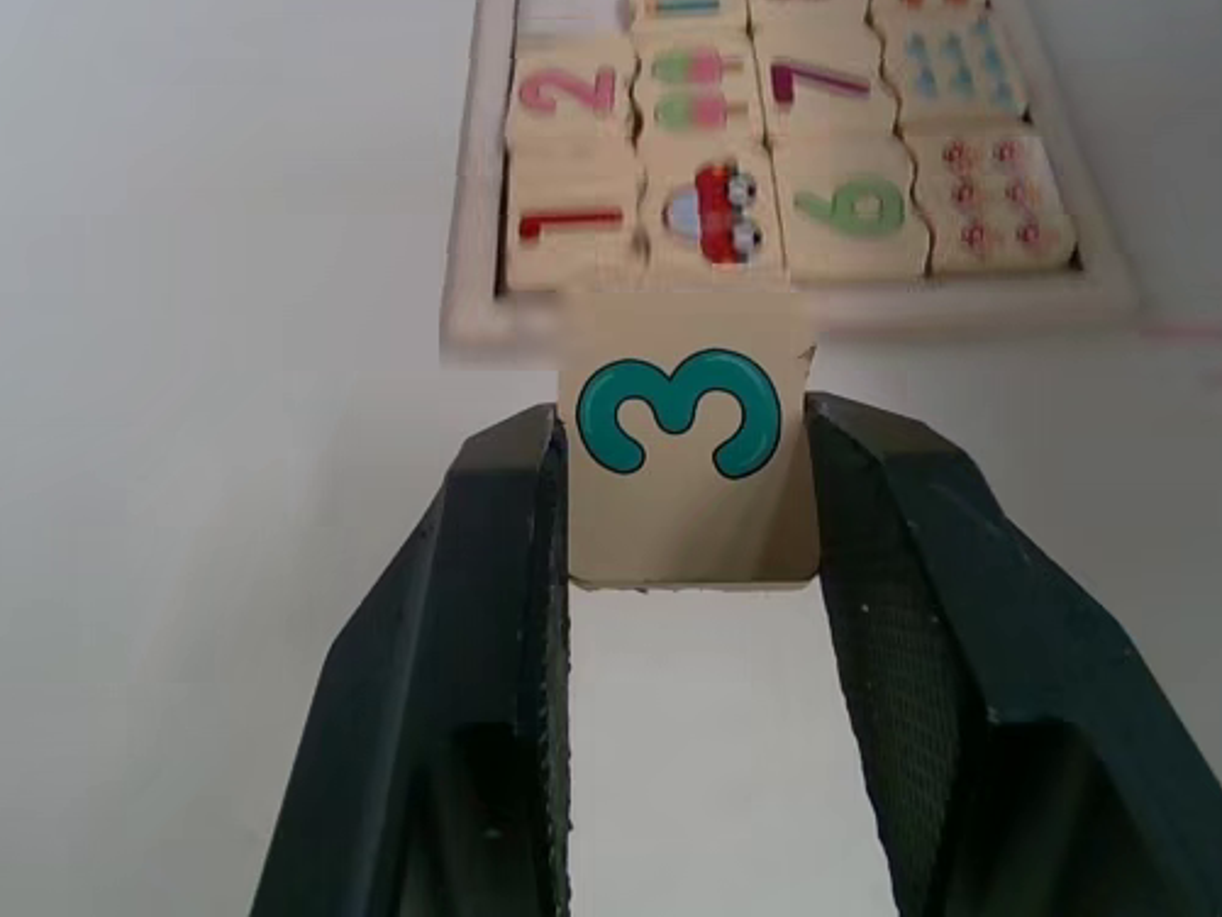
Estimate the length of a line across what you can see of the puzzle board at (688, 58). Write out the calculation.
True span ≈ 13.0 cm
Edge pixels: (472, 66), (1040, 47)
Span in pixels = sqrt((1040 - 472)^2 + (66 - 47)^2) = 568 px
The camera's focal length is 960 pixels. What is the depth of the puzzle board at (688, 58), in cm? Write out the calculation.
Depth = focal length * true span / span in pixels = 960 * 13.0 / 568 = 22.0 cm
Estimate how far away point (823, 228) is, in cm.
18.8
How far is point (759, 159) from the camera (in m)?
0.20
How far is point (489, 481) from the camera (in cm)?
8.0
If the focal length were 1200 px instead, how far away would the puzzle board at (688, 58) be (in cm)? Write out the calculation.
Depth = focal length * true span / span in pixels = 1200 * 13.0 / 568 = 27.5 cm
